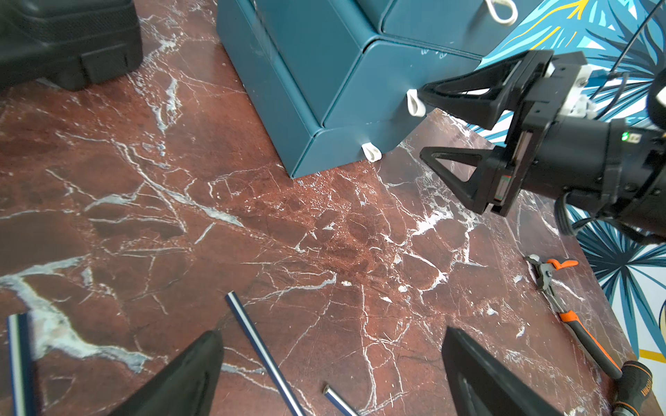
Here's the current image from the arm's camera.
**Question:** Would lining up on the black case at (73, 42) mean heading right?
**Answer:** nope

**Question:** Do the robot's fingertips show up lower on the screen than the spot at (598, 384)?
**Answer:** Nope.

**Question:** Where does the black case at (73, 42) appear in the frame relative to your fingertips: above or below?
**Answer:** In the frame, the black case at (73, 42) is above the fingertips.

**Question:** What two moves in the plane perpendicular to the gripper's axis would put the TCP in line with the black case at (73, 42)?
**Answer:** It's 179 millimeters left and 110 millimeters up in the gripper's frame.

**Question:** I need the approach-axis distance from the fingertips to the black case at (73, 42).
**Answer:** Looks like 129 millimeters.

